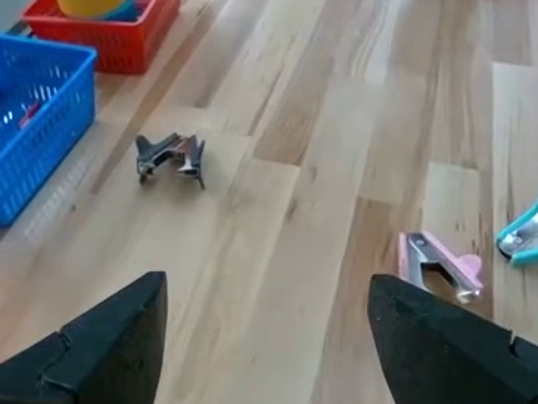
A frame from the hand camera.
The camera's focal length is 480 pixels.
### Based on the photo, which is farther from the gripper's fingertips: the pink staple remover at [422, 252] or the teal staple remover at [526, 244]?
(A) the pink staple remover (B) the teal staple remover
B

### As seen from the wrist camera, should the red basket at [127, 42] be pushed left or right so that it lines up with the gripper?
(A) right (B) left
A

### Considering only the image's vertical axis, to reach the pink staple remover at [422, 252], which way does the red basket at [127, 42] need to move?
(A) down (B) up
A

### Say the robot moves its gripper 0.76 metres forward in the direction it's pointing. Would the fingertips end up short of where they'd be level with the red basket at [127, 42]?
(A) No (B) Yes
A

